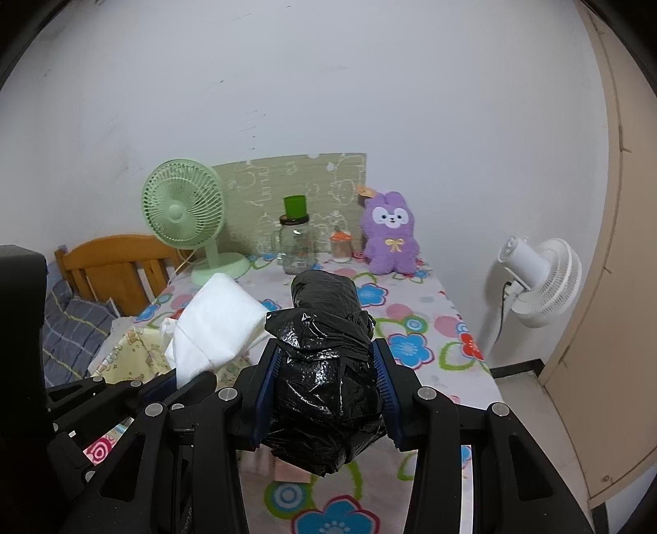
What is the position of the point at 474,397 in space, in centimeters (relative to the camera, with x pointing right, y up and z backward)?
(20.4, -16.0, -28.0)

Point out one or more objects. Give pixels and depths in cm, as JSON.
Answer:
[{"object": "white floor fan", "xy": [534, 279], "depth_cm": 53.9}, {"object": "crumpled black plastic bag roll", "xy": [324, 296], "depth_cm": 11.9}]

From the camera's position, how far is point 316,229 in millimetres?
710

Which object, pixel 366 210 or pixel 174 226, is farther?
pixel 366 210

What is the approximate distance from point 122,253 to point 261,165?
634 mm

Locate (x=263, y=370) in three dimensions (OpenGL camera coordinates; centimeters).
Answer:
(-2.4, -3.3, -8.8)

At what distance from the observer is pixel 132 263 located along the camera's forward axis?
75.6cm

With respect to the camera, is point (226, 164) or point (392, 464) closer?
point (392, 464)

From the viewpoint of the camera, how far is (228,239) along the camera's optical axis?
0.732 meters

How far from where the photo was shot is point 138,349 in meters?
0.289

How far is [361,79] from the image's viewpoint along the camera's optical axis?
1.618ft

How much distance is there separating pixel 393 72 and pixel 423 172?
0.295 metres

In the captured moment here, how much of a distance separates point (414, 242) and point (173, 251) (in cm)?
72.4

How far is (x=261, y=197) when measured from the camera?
2.192 ft

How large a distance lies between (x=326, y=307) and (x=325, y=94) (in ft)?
2.095

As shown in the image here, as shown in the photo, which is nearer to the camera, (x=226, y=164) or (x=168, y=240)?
(x=168, y=240)

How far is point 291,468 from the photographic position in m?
0.218

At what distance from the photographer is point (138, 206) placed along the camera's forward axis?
2.191 ft
